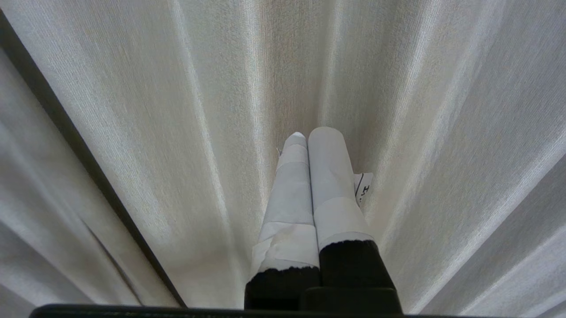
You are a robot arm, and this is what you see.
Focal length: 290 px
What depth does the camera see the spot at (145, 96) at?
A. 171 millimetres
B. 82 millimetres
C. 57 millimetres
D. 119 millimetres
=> D.
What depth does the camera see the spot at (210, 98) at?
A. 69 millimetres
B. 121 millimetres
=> B.
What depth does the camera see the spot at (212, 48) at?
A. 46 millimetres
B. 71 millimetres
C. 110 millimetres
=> C.
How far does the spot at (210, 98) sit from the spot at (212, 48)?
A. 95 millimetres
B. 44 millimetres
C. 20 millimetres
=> C.
